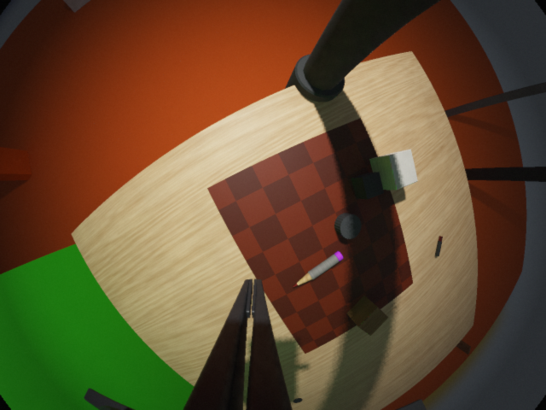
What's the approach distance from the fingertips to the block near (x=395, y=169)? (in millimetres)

186 millimetres

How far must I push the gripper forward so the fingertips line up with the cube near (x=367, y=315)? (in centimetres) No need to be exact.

14 centimetres

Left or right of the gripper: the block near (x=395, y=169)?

right

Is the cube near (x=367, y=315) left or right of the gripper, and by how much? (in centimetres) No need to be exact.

18 centimetres right

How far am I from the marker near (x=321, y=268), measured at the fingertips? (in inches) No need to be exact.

9 inches

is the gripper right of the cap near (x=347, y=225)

no

